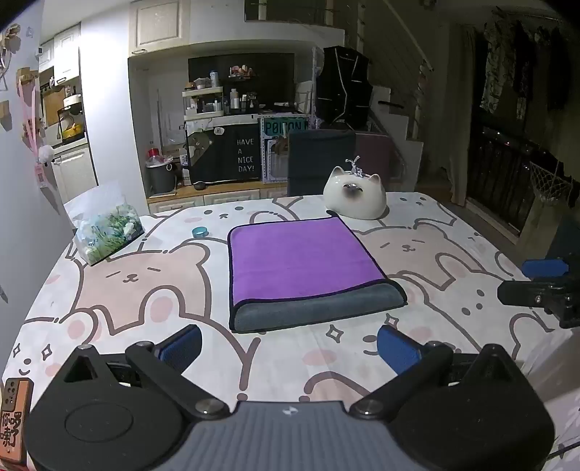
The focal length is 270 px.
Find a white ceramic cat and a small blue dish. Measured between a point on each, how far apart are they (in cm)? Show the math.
White ceramic cat: pixel (357, 195), depth ≈ 67.1 cm
Small blue dish: pixel (198, 233), depth ≈ 63.1 cm
Gap in the image plane ≈ 41.0 cm
Depth gap = 67.1 − 63.1 = 4.0 cm
Total distance = √(gap in the image plane² + depth gap²) = √(41.0² + 4.0²) = 41.2 cm
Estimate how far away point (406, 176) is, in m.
2.49
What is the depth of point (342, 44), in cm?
159.5
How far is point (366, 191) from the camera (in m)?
0.67
